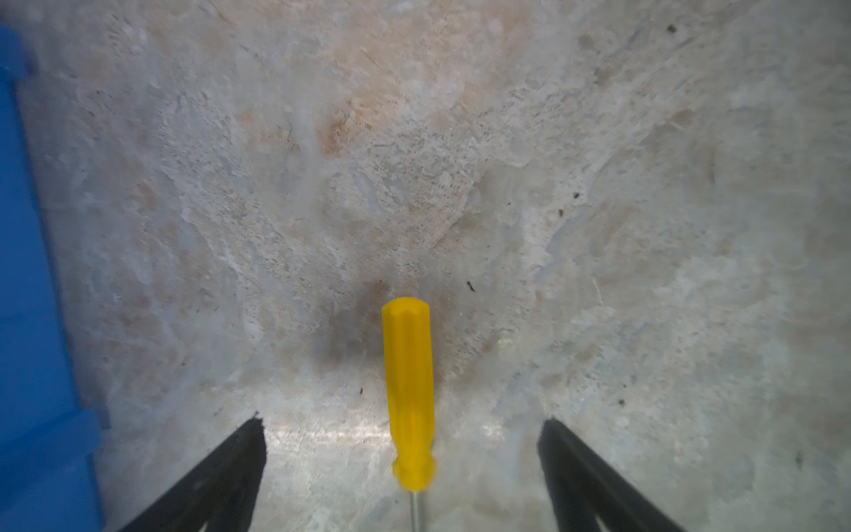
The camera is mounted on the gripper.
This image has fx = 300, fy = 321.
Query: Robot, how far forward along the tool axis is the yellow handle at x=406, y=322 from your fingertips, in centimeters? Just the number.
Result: 2.4
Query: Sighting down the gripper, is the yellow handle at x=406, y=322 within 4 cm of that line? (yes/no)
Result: Yes
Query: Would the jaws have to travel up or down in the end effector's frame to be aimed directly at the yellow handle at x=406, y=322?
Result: up
